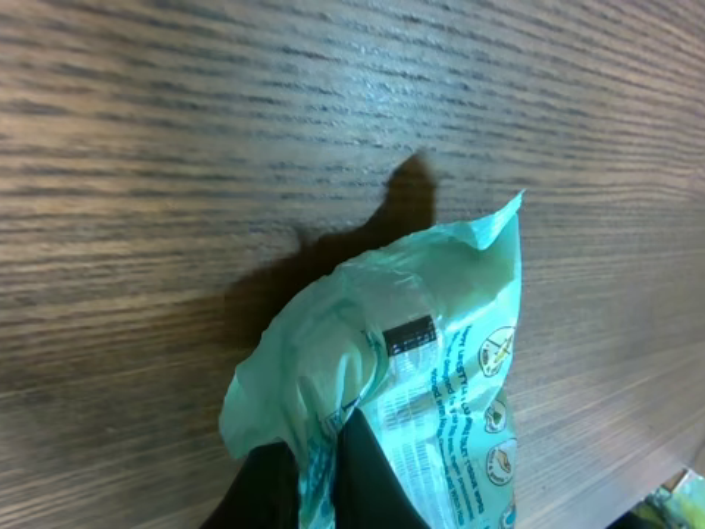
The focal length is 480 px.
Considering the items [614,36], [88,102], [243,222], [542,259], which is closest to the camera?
[88,102]

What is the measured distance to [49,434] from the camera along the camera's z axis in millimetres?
83

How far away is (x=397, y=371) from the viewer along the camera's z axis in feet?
0.299

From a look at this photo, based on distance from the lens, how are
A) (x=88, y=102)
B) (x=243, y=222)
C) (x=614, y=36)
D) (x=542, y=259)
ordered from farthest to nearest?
(x=542, y=259), (x=614, y=36), (x=243, y=222), (x=88, y=102)

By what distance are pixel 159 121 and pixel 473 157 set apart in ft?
0.238

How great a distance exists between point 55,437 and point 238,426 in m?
0.034

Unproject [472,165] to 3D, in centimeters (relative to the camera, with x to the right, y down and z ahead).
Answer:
(2.8, -2.3, 11.4)

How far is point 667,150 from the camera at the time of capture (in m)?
0.170

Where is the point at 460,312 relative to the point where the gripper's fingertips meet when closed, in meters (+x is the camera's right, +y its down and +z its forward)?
(0.029, -0.024, 0.002)

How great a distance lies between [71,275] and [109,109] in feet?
0.088

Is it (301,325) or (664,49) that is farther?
(664,49)

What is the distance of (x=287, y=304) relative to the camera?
0.305 feet

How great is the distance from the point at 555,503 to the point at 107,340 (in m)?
0.361

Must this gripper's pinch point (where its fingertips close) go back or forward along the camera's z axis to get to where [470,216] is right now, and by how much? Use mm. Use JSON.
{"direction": "forward", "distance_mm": 29}

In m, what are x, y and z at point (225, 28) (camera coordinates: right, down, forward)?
(-0.019, -0.035, 0.068)

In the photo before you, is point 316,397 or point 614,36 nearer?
point 316,397

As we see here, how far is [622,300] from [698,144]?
69 mm

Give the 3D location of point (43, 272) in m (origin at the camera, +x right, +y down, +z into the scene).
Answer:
(-0.047, 0.001, 0.069)

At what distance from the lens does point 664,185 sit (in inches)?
7.19

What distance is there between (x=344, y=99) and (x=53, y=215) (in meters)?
0.052

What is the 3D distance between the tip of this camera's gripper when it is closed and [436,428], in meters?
0.031

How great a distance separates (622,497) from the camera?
0.503 metres

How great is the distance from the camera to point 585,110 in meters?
0.131

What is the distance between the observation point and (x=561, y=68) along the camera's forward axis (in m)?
0.117

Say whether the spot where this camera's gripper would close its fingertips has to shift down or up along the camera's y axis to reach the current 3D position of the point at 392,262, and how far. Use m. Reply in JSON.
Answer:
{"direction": "up", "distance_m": 0.034}

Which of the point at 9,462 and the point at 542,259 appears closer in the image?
the point at 9,462

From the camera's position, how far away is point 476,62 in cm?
10.0
